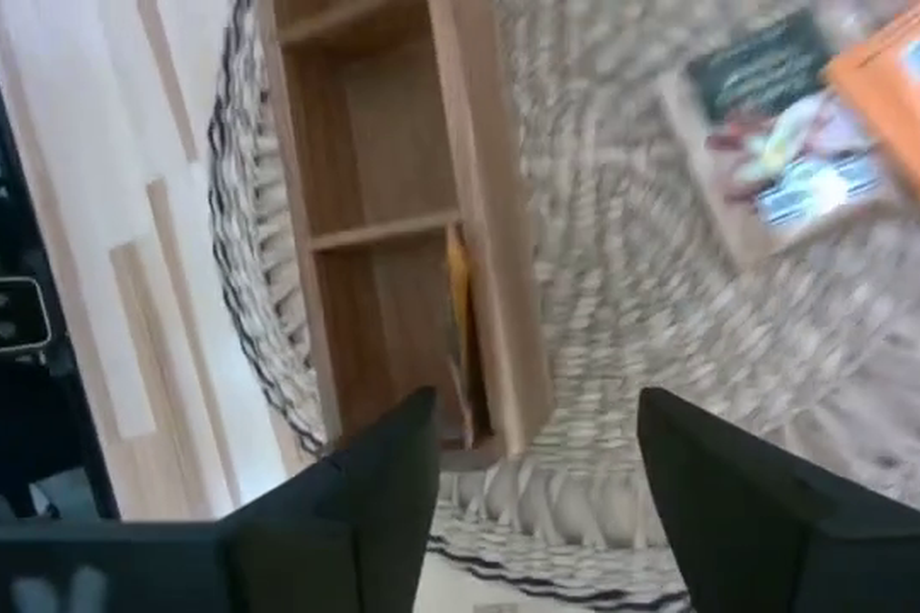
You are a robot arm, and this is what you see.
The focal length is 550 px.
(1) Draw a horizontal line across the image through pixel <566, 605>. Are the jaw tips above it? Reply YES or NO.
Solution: YES
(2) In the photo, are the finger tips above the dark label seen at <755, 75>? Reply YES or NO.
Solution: NO
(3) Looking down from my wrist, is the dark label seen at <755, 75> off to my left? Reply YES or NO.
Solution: NO
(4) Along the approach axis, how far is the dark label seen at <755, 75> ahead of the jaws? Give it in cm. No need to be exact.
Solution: 11
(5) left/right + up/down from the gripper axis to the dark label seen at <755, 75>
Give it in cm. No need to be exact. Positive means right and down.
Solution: [8, -6]
